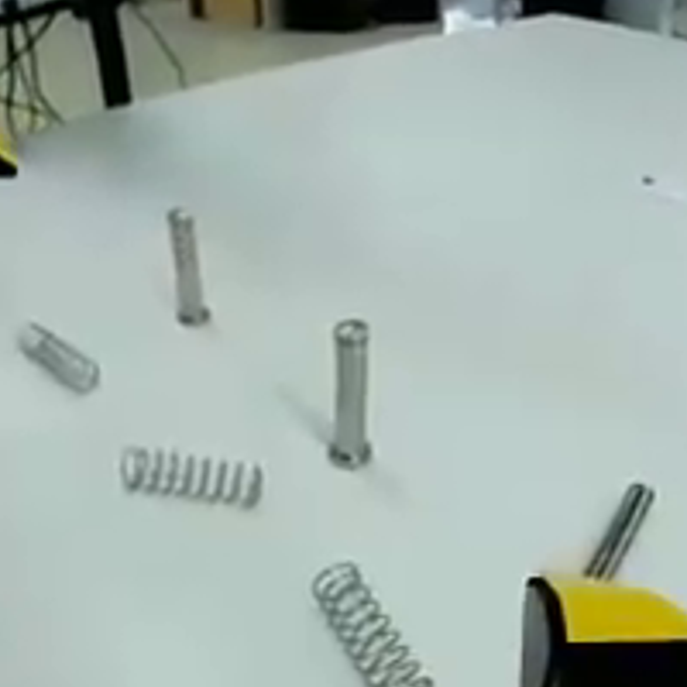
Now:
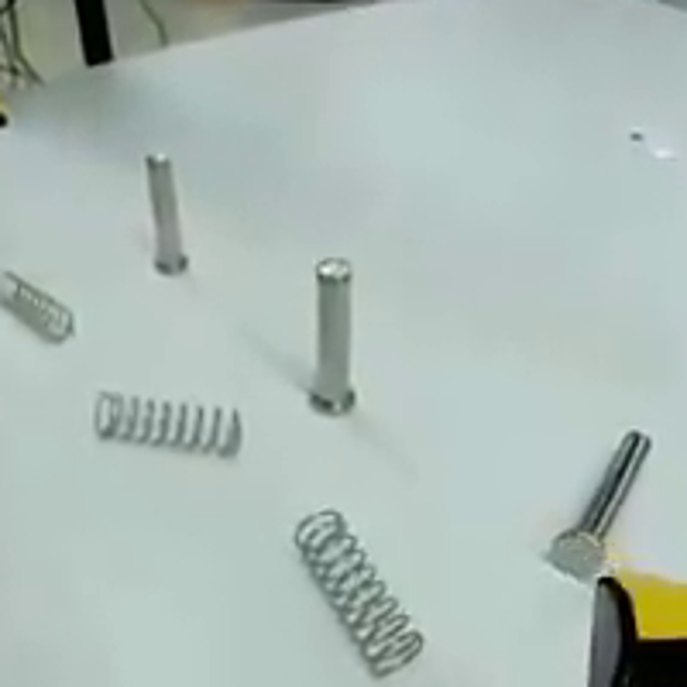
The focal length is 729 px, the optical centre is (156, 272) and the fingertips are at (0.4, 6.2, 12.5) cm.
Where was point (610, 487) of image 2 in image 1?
[614, 538]
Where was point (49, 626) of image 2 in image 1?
[79, 670]
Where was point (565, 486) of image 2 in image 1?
[570, 533]
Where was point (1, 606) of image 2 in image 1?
[33, 650]
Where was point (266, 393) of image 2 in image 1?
[286, 444]
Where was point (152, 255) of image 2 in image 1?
[175, 308]
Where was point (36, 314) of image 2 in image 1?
[61, 366]
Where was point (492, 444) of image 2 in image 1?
[502, 495]
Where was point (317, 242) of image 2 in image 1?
[334, 292]
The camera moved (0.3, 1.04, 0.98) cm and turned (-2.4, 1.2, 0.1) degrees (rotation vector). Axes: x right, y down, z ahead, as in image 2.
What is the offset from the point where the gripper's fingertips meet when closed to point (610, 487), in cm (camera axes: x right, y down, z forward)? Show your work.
In image 1: (614, 538)
Lens distortion: too large to triangulate
Depth ≈ 19.0 cm
Right of the camera ≈ 14.3 cm
Down from the camera ≈ 6.8 cm
From the fingertips = (right, down, depth) − fingertips = (14.3, 6.8, 19.0) − (0.4, 6.2, 12.5) = (13.9, 0.6, 6.5) cm
If I closed now, would that point be between the fingertips? no
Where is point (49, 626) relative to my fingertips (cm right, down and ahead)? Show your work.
In image 1: (79, 670)
Lens distortion: noticeable, but triangulation still works here
With the camera's turn undone = (79, 670) rotated by (2.4, -1.2, -0.1) degrees = (66, 632)
Parallax in x = 66 − 49 = 17 px
Pixels from centre = 66 − 156 = -90 px
Depth = (focal length × move right − pixels from centre × move ahead) / parallax = (729 × 0.3 − (-90) × 0.98) / 17 = (218.7 − (-88.2)) / 17 = 306.9 / 17 = 18.1 cm
Right of the camera ≈ -2.9 cm
Down from the camera ≈ 9.7 cm
From the fingertips = (right, down, depth) − fingertips = (-2.9, 9.7, 18.1) − (0.4, 6.2, 12.5) = (-3.3, 3.5, 5.6) cm
If I closed now, would that point be between the fingertips? no
